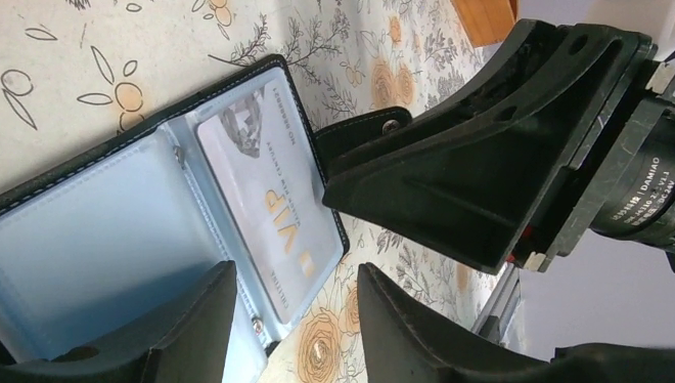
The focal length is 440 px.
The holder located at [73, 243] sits 10.5 cm from the camera.
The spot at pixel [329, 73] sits 23.8 cm from the camera.
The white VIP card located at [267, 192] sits 16.9 cm from the camera.
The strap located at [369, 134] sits 21.8 cm from the camera.
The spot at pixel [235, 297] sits 14.3 cm from the camera.
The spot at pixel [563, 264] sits 68.3 cm from the camera.
